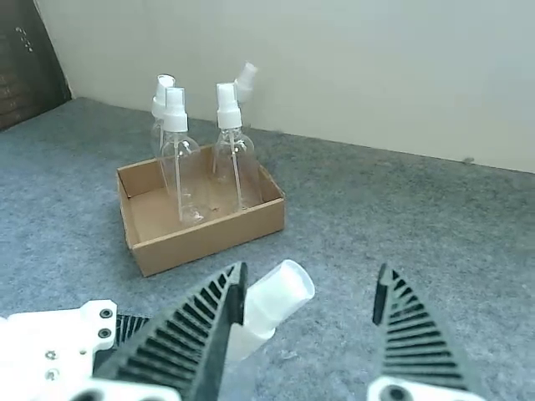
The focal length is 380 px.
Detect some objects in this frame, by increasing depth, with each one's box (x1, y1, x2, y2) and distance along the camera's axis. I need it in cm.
brown cardboard box: [117, 147, 285, 277]; 34.3 cm
clear plastic spray bottle: [150, 74, 176, 158]; 37.6 cm
clear plastic spray bottle: [160, 88, 209, 226]; 37.9 cm
clear plastic spray bottle: [212, 83, 262, 212]; 38.1 cm
clear plastic spray bottle: [234, 62, 258, 135]; 40.9 cm

